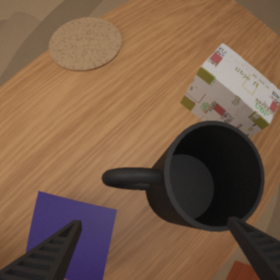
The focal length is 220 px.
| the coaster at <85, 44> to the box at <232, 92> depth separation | 7 cm |
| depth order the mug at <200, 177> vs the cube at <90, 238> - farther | the mug |
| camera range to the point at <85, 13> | 26 cm |
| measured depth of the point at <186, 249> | 18 cm |
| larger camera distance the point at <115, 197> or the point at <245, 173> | the point at <115, 197> |
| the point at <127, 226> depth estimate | 18 cm |
